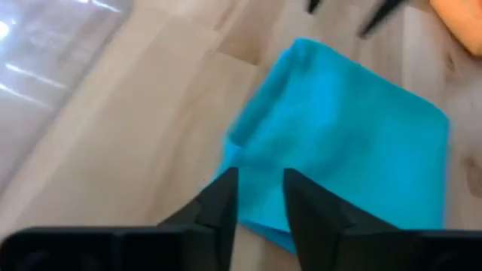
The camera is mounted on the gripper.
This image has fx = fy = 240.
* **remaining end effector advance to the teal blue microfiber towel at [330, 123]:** 7.3 cm.
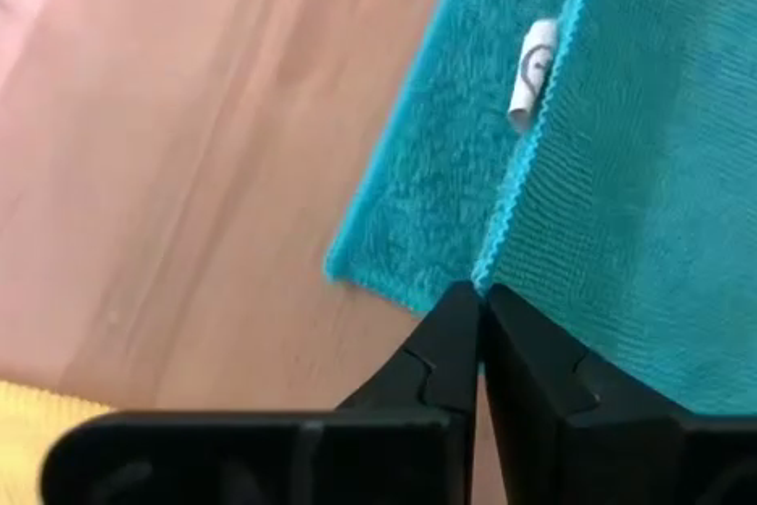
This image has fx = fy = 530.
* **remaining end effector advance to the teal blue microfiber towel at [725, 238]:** 2.4 cm.
